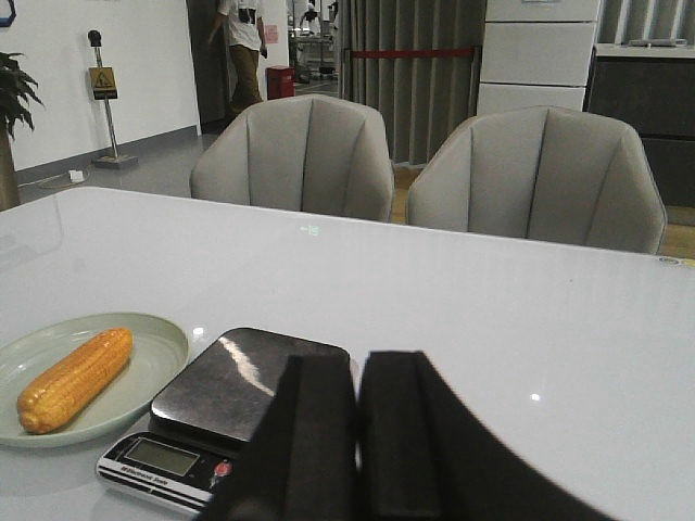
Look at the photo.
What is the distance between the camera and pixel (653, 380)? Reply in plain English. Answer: It's 529 mm away.
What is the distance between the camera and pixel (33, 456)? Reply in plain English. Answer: It's 440 mm away.
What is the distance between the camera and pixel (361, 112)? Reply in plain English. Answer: It's 1225 mm away.
